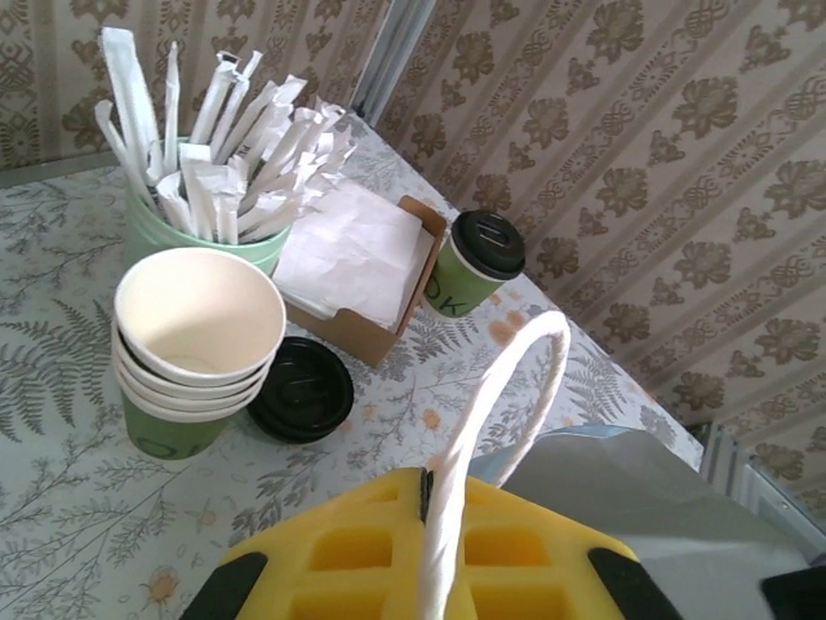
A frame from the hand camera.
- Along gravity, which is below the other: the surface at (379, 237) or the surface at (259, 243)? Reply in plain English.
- It's the surface at (379, 237).
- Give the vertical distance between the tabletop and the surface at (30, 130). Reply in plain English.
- It's 0.020 m up.
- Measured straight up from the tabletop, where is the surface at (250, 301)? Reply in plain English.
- It's 0.139 m up.
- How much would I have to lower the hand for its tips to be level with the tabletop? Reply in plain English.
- The tips are 0.314 m up.
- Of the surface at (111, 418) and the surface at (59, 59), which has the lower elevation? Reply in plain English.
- It's the surface at (111, 418).
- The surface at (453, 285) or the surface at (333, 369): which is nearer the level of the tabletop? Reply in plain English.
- It's the surface at (333, 369).
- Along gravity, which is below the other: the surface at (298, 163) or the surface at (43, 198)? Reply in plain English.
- It's the surface at (43, 198).
